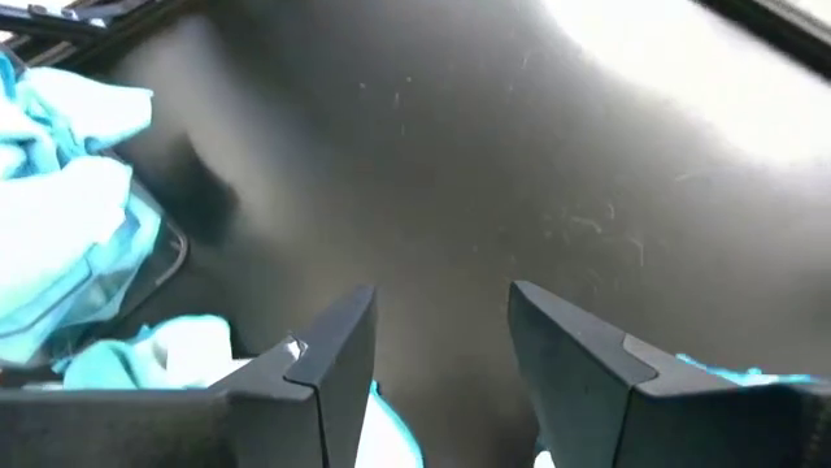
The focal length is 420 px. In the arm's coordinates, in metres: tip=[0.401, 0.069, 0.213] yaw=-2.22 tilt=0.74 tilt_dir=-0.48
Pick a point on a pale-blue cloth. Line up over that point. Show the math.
Pale-blue cloth: pixel (79, 232)
Going straight down, the gripper lands at: (471, 365)
Error right in the image ≈ -0.219 m
Error up in the image ≈ 0.066 m
Image right, in the arm's axes = (cos(yaw), sin(yaw)) = (cos(-2.22), sin(-2.22)) = (-0.605, -0.797)
Image up, in the arm's axes = (-sin(yaw), cos(yaw)) = (0.797, -0.605)
Move = error right × image right + error up × image up = -0.219 × (-0.605, -0.797) + 0.066 × (0.797, -0.605) = (0.185, 0.135) m
New position = tip + move = (0.401, 0.069) + (0.185, 0.135) = (0.586, 0.204) m
Length of the move = √(0.185² + 0.135²) = 0.229 m
Lined up to begin with (within 0.02 m)? 0.229 ≥ 0.02, so no
